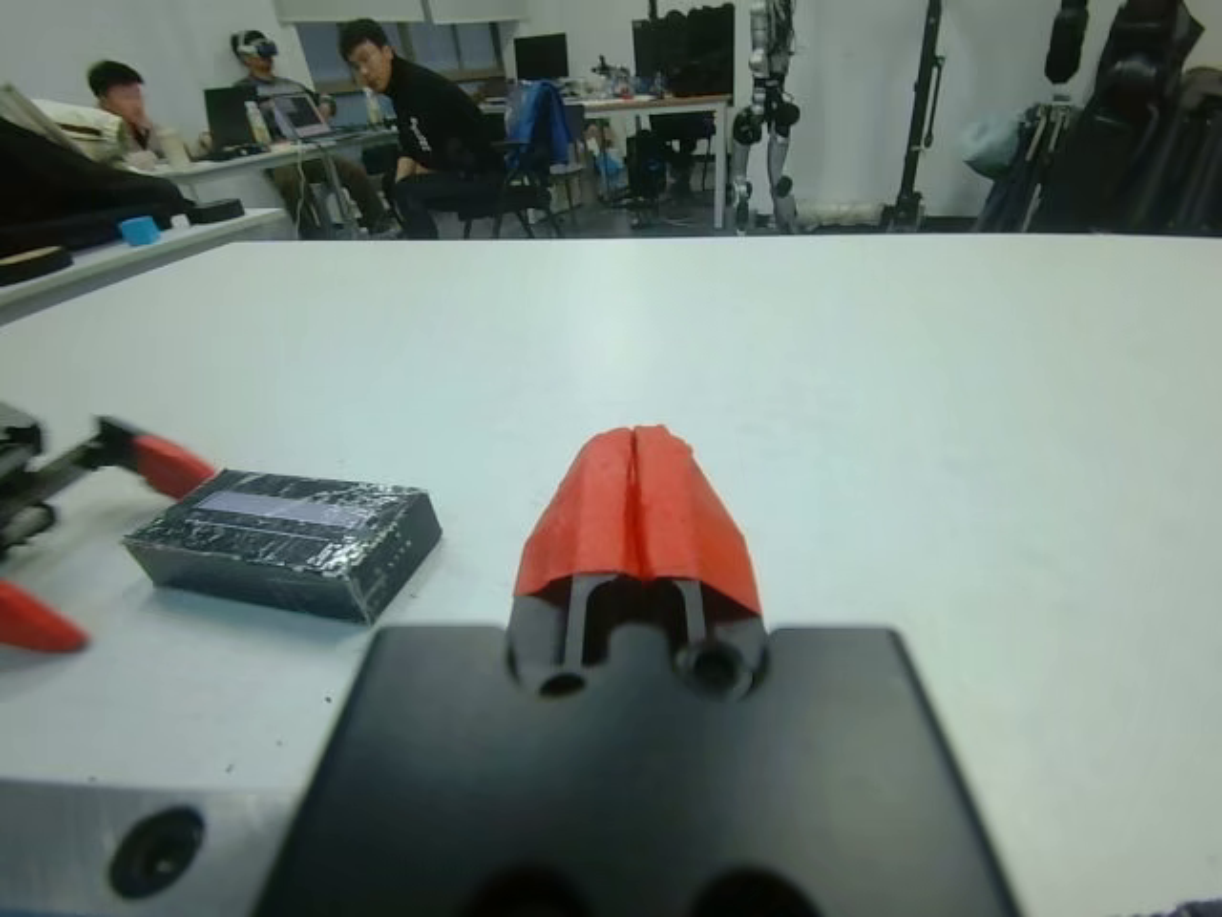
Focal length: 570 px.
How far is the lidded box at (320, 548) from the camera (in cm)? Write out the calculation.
Physical span ≈ 12.2 cm
Edge pixels: (140, 527), (422, 560)
Span in the image = sqrt((422 - 140)^2 + (560 - 527)^2) = 284 px
Depth = focal length * physical span / span in the image = 570 * 12.2 / 284 = 24.5 cm
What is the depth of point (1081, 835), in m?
0.140
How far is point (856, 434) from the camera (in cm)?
30.1
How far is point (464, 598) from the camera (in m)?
0.225
